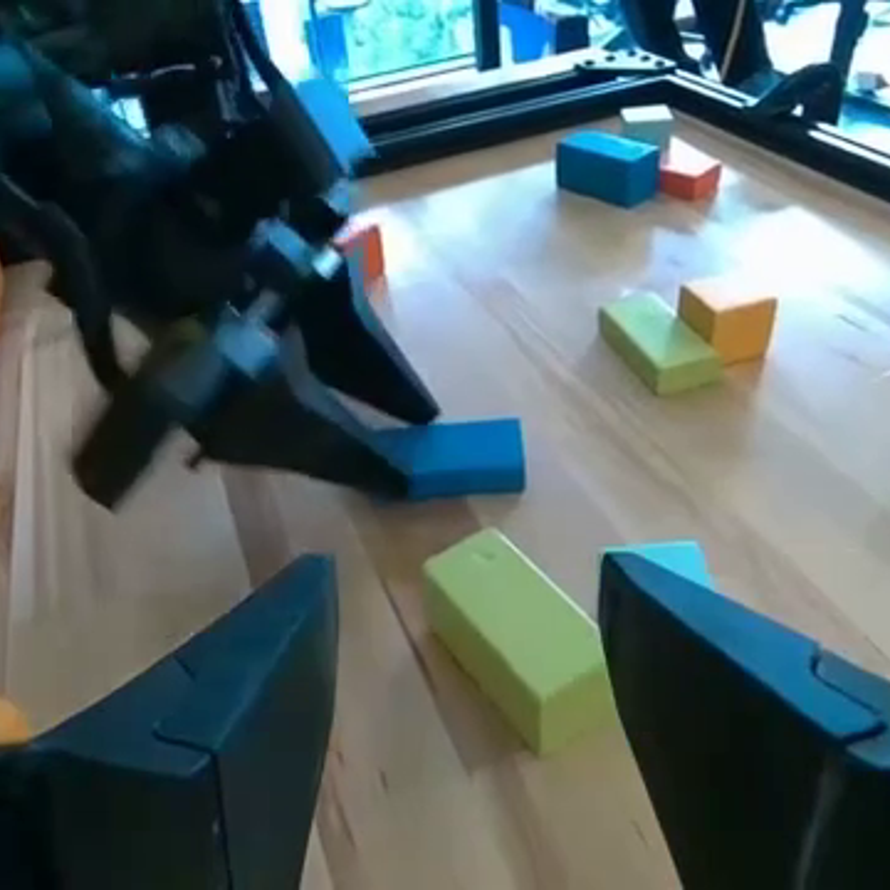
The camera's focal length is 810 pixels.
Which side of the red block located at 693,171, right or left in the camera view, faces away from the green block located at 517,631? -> right
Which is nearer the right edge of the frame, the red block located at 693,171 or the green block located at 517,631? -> the red block
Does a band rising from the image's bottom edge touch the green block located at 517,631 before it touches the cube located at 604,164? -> yes
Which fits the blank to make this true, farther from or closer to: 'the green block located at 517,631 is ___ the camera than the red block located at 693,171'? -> closer to
